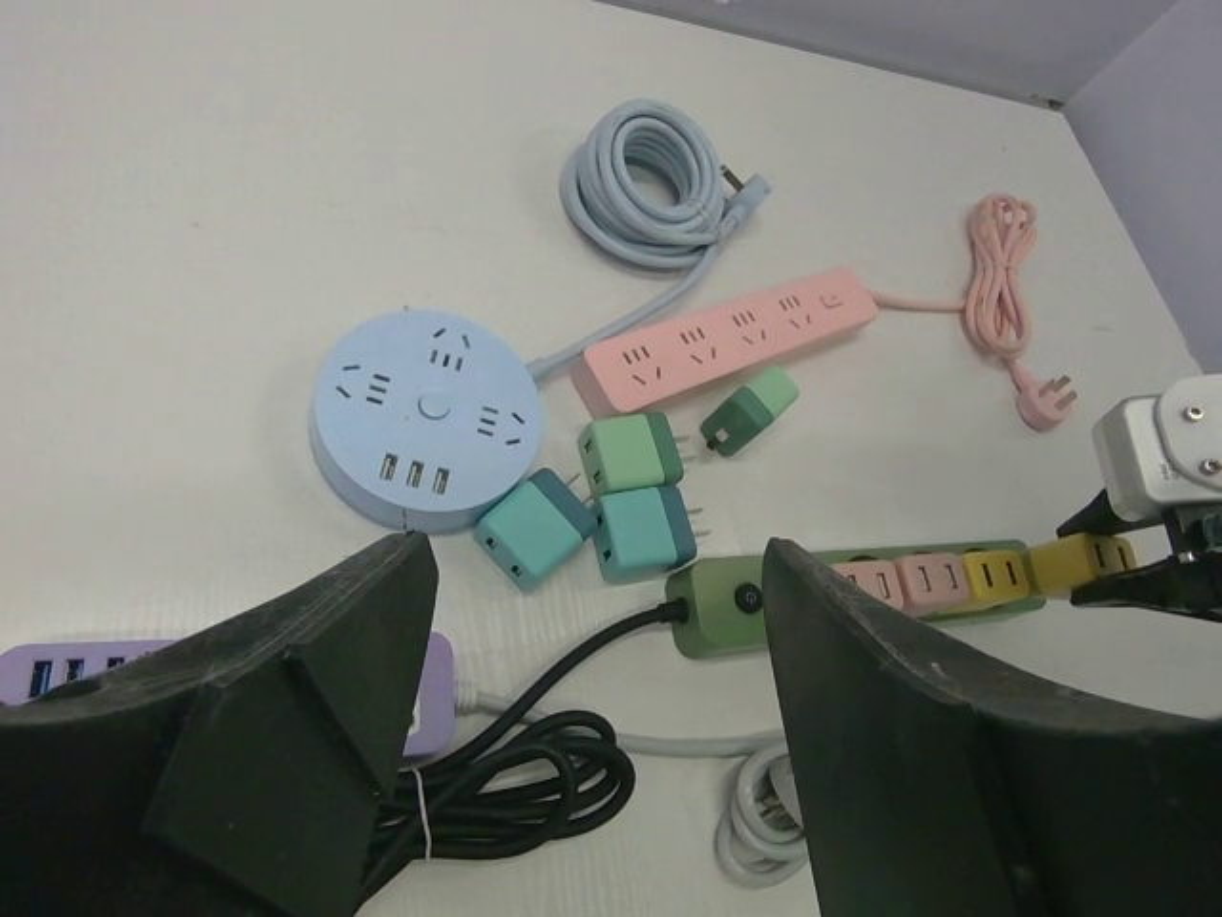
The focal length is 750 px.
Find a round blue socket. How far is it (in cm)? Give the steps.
Location: (426, 419)
Edges: (338, 494), (503, 343)
Size in pixels = sqrt((503 - 338)**2 + (494 - 343)**2) = 224 px
Actual size ~ 11.0 cm
Depth = focal length * actual size / size in pixels = 750 * 11.0 / 224 = 36.8 cm
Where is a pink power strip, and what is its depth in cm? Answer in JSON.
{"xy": [652, 363], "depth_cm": 41.8}
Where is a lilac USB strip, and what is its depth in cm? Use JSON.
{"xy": [35, 667], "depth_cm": 25.7}
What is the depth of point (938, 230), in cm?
62.6
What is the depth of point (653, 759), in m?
0.358
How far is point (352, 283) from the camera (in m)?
0.398
